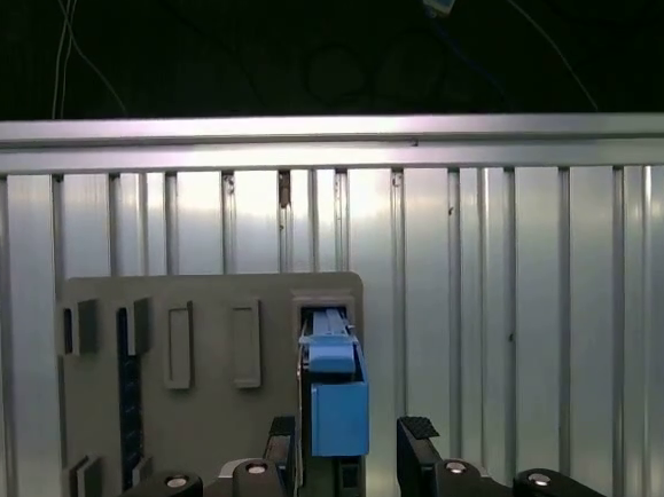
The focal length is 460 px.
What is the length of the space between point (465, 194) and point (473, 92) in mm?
948

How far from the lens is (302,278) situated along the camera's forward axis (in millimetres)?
314

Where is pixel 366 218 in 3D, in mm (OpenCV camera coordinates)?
(24, -21, 325)

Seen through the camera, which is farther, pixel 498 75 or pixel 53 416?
pixel 498 75

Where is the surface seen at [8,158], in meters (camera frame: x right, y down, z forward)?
(-0.228, -0.064, 0.313)

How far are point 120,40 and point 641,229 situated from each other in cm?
121.7

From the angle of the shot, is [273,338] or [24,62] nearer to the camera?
[273,338]

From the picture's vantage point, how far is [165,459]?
12.09 inches

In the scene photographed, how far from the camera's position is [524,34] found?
3.854ft

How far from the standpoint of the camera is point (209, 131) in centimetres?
31.9

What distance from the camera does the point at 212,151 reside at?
1.051 ft

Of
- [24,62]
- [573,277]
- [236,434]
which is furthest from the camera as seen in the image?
[24,62]

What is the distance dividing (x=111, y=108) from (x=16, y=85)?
252mm

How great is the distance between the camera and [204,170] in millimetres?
322

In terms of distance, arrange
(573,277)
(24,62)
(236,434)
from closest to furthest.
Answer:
(236,434) → (573,277) → (24,62)

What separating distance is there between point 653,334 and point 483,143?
0.187m

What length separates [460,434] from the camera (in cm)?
32.7

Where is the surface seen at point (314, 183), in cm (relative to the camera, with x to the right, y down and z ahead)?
(-1.2, -4.6, 32.4)

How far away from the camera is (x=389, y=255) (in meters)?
0.325

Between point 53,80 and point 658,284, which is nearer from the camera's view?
point 658,284

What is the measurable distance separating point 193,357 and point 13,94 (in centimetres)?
118.8

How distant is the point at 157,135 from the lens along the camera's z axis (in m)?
0.317

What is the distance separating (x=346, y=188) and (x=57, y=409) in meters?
0.260
